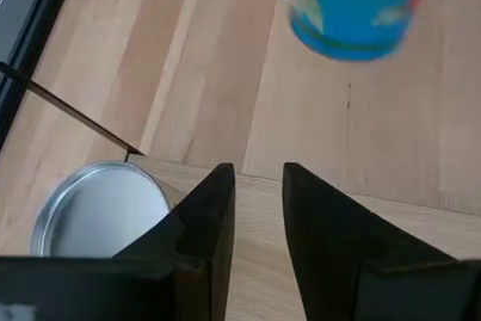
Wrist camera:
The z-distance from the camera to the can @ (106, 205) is 174 mm.
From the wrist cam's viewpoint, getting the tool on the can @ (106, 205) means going down.
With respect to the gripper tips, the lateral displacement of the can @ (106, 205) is 62 mm to the left.
